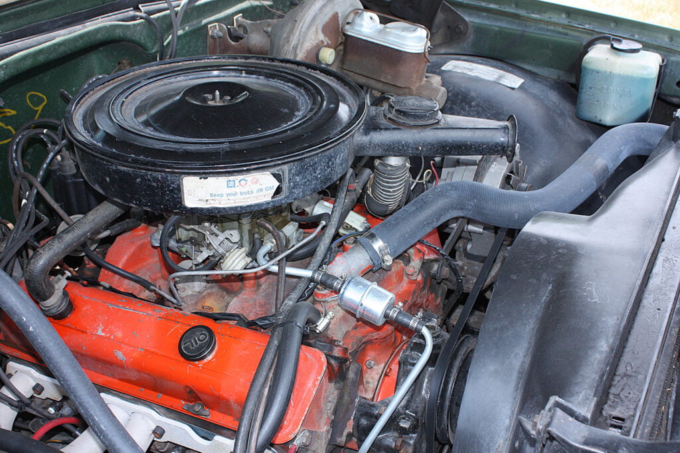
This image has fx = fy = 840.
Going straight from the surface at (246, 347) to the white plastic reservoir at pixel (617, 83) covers 79.8 cm.
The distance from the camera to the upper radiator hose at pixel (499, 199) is 119.4 cm.
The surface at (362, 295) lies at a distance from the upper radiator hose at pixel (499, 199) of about 27.6 cm.
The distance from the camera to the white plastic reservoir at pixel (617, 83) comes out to 142.3 cm.
